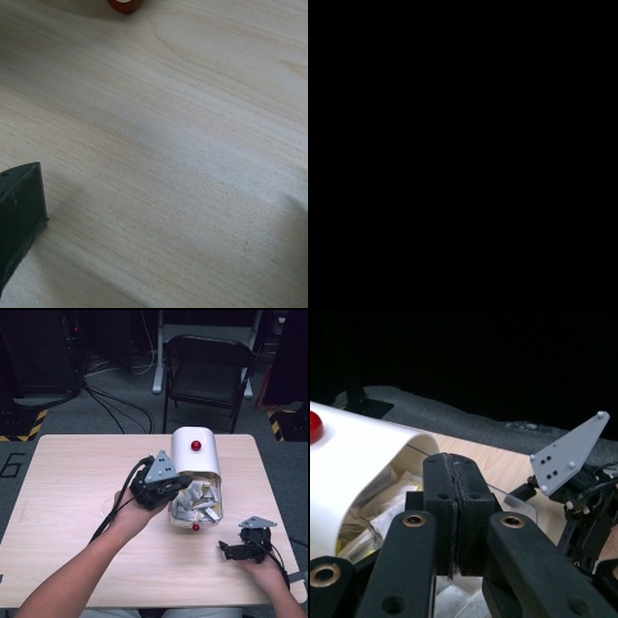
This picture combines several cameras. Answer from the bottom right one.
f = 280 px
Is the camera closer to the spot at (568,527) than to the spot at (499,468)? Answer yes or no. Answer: yes
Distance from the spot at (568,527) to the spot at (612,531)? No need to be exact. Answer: 5 cm
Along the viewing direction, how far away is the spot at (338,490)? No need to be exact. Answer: 16 cm
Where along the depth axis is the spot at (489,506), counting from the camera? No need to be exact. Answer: 8 cm
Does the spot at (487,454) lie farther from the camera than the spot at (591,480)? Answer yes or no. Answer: yes
